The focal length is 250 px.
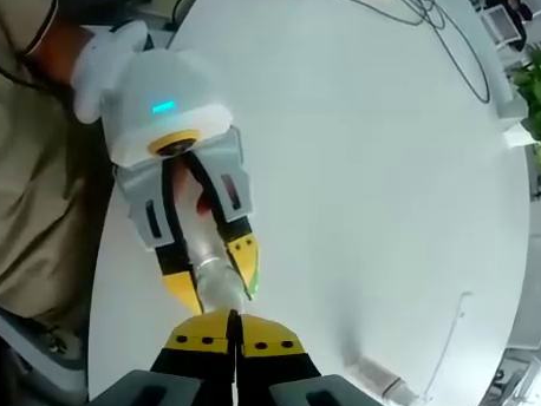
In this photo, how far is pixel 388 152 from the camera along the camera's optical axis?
0.991 ft

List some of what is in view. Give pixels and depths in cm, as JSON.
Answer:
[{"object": "bottle", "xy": [216, 274], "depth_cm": 17.9}]

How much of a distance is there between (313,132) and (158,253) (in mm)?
201

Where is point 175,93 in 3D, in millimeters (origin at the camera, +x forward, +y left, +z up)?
(98, 41, 49)

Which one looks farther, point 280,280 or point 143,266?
point 280,280

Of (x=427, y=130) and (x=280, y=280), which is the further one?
(x=427, y=130)

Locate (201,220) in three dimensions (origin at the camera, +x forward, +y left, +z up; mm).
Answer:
(222, 63, -16)

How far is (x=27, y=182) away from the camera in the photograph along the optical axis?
0.531 ft

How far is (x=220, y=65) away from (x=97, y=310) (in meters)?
0.295

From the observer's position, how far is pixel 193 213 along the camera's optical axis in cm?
22.0

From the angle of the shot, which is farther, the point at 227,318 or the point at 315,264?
the point at 315,264

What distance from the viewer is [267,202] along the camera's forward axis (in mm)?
246

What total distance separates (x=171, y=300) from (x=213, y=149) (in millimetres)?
149

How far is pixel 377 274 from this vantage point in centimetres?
28.1

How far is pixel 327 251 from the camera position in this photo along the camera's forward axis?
26.2cm

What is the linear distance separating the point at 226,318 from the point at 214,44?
0.279m

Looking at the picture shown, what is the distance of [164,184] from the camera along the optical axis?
6.34 inches

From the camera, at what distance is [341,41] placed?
0.303 metres
